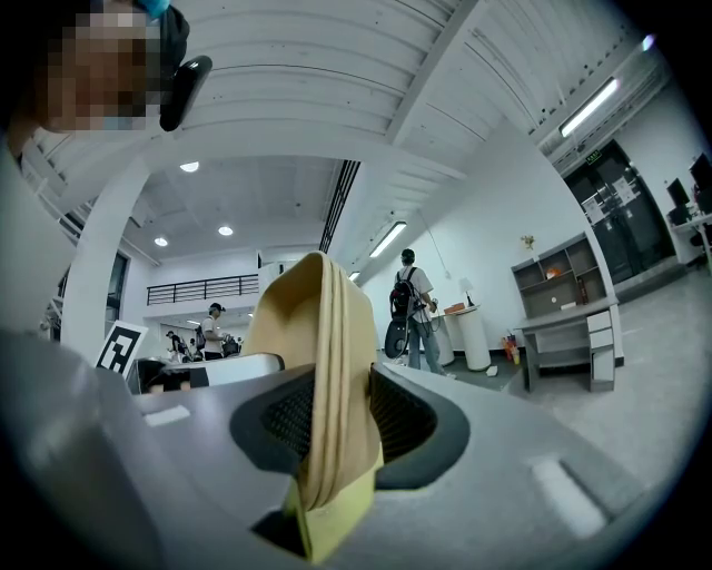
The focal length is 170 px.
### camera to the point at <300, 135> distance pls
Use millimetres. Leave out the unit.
1016

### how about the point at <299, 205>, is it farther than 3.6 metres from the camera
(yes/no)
yes

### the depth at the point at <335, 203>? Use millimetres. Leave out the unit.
3335

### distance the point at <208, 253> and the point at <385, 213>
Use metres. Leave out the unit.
6.779

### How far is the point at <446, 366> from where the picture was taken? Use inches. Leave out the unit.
77.0

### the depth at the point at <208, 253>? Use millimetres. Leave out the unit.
5305

